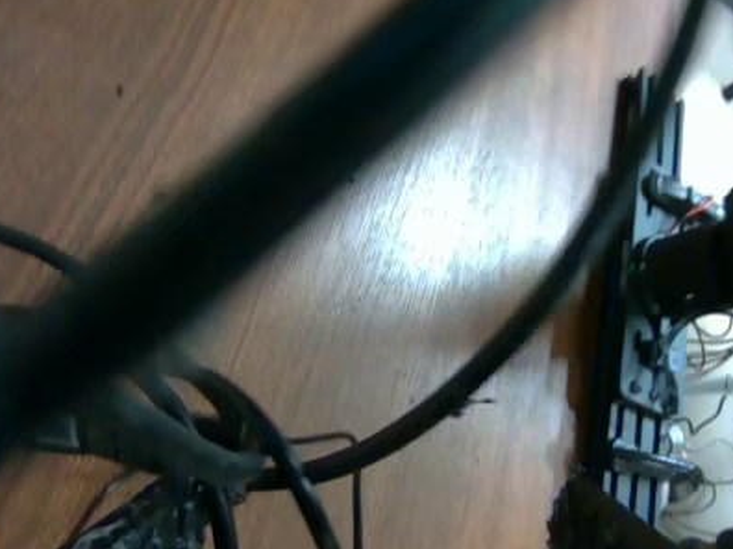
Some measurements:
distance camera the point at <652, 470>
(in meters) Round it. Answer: Approx. 0.40 m.
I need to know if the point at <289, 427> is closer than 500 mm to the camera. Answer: Yes.
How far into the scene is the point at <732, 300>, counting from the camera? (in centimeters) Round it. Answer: Approx. 39 cm.
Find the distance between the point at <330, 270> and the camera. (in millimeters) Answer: Approx. 349 mm.
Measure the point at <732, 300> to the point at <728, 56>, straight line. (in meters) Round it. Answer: Approx. 2.39 m.
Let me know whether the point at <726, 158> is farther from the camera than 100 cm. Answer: Yes.
